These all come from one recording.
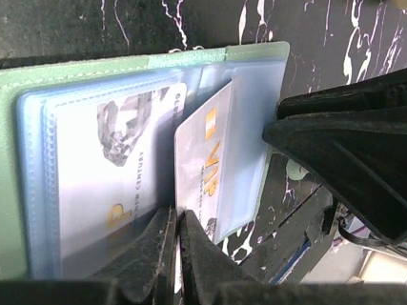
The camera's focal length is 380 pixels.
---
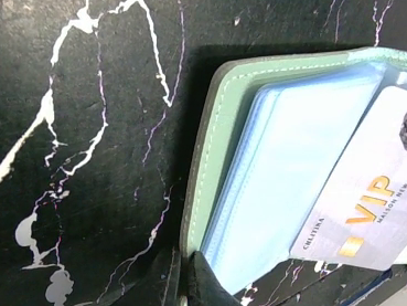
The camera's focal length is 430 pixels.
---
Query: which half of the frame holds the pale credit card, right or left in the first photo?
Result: Left
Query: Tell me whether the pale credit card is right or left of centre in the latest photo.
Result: Right
